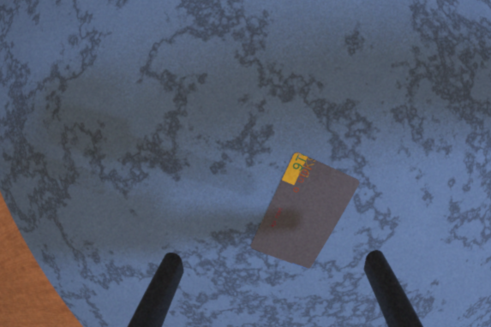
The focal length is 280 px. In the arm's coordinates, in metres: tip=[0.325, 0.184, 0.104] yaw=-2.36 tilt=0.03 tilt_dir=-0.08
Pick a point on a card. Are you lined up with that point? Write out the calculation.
Card: pixel (304, 211)
Spot straight below the gripper: (274, 216)
Error right in the image ≈ 0.023 m
Error up in the image ≈ 0.004 m
Image right, in the arm's axes = (cos(yaw), sin(yaw)) = (cos(-2.36), sin(-2.36)) = (-0.710, -0.704)
Image up, in the arm's axes = (-sin(yaw), cos(yaw)) = (0.704, -0.710)
Move = error right * image right + error up * image up = 0.023 * (-0.710, -0.704) + 0.004 * (0.704, -0.710) = (-0.014, -0.019) m
Goal = tip + move = (0.325, 0.184) + (-0.014, -0.019) = (0.311, 0.165) m
Distance to move = sqrt((-0.014)^2 + (-0.019)^2) = 0.024 m
Lined up (within 0.02 m)? 0.024 >= 0.02, so no
